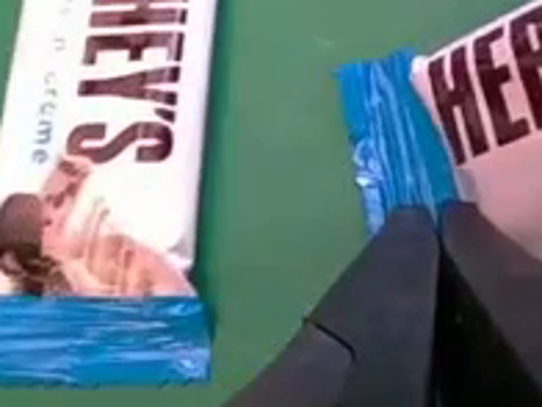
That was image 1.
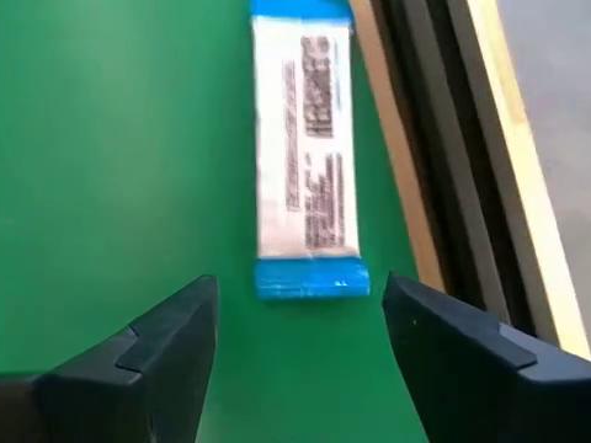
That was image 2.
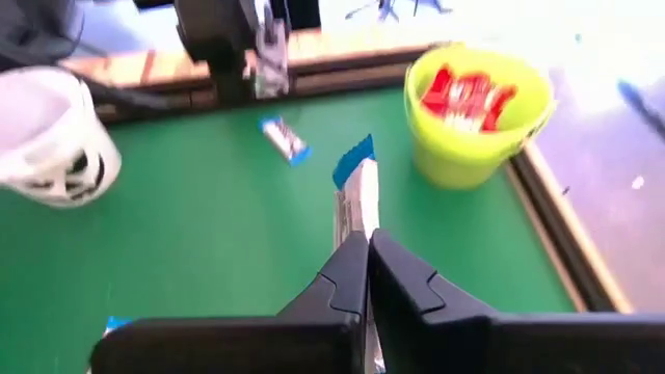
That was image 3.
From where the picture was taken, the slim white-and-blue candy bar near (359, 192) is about 12.4 centimetres away.
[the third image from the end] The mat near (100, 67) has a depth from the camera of 12.4 centimetres.
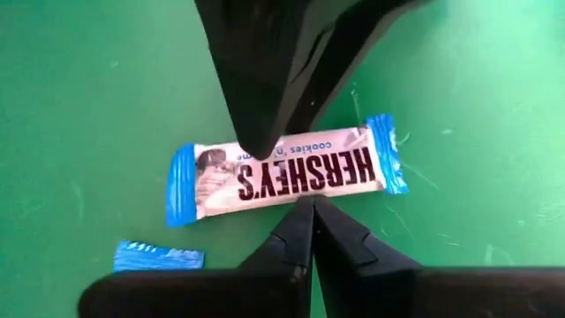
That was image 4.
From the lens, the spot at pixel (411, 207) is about 11.9 centimetres away.
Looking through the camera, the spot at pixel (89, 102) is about 12.5 centimetres away.
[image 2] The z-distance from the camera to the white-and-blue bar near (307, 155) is 12.2 centimetres.
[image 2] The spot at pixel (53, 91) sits 12.1 centimetres from the camera.
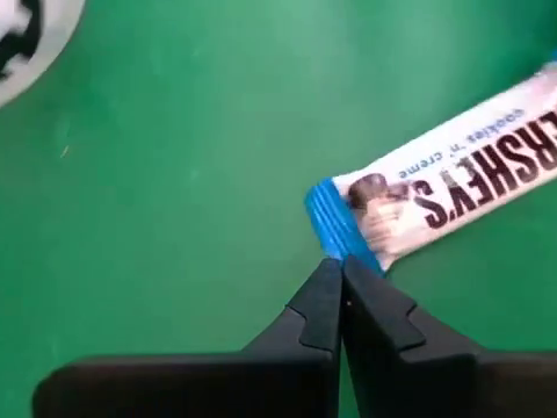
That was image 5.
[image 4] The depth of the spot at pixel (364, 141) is 12.1 centimetres.
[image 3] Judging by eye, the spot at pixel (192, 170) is 45.8 centimetres from the camera.
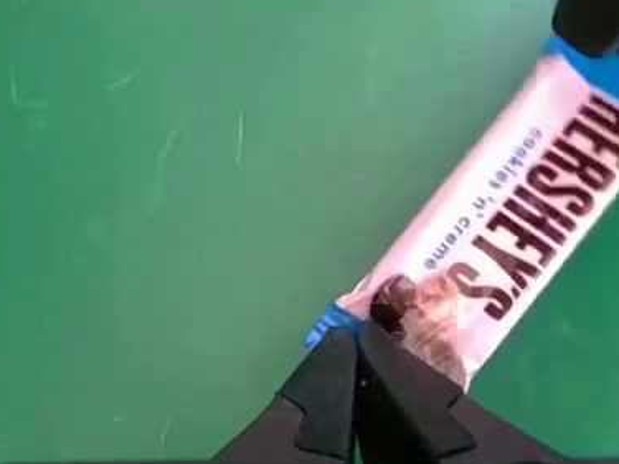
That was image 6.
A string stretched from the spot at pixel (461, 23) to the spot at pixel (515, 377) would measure 8.3 centimetres.
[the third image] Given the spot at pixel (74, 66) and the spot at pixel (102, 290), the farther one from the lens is the spot at pixel (74, 66).
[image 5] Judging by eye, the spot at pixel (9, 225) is 16.1 centimetres from the camera.
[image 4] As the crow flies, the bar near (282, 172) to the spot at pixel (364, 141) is 3.6 centimetres.
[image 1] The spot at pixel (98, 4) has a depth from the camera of 12.8 centimetres.
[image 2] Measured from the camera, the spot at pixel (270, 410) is 12.3 centimetres away.
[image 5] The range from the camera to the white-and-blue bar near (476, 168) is 10.4 centimetres.
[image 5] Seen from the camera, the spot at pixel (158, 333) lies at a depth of 12.6 centimetres.
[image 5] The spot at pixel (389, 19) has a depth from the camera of 13.1 centimetres.
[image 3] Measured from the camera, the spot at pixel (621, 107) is 166.5 centimetres away.
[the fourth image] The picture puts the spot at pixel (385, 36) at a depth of 13.2 centimetres.
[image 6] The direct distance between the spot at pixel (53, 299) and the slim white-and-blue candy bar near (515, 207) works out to 10.1 centimetres.
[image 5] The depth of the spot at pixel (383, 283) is 8.4 centimetres.
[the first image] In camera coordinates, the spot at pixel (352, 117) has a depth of 11.4 centimetres.
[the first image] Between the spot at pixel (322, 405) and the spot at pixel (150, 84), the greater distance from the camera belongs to the spot at pixel (150, 84).
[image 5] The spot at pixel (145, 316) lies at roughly 12.9 centimetres from the camera.
